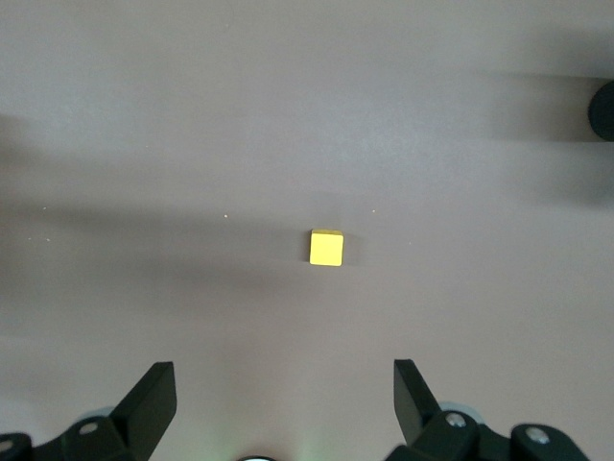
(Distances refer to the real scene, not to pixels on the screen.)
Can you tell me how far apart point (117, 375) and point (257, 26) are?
2.152 feet

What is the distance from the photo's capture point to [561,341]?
2.103 feet

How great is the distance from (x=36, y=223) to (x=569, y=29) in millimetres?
924

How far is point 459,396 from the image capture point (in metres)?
0.664

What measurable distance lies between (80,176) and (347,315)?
1.692 ft

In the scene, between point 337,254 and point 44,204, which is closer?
point 337,254

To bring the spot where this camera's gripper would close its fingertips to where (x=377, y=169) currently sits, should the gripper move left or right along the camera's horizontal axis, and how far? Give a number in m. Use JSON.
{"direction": "right", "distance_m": 0.122}

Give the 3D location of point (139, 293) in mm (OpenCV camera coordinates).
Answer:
(-301, 109, 655)

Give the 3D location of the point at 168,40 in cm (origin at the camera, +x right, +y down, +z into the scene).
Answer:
(-22.5, -30.4, 58.6)

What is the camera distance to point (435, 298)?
0.637 meters

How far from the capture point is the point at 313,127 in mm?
600

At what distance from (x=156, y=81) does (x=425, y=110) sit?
43.5cm

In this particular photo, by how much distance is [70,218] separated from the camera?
63.7 cm

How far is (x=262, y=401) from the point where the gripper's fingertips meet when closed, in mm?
579

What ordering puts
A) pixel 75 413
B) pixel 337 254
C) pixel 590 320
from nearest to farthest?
1. pixel 337 254
2. pixel 590 320
3. pixel 75 413

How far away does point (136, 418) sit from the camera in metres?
0.116

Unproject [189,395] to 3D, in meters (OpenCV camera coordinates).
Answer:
(-0.222, 0.302, 0.683)

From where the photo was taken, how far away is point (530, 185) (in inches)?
23.69

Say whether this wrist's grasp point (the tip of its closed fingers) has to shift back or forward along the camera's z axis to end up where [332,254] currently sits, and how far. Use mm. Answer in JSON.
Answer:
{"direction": "forward", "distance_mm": 413}

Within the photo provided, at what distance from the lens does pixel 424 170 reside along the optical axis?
60.4 cm

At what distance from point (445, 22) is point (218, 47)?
1.169 feet

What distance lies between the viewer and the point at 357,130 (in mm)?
598

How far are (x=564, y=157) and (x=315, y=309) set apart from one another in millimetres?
478

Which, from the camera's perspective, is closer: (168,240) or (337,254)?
(337,254)

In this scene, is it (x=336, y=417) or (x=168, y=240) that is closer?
(x=168, y=240)

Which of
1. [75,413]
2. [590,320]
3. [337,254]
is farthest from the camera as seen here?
[75,413]

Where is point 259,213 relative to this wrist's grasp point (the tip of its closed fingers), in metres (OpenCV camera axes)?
(-0.073, -0.090, 0.461)
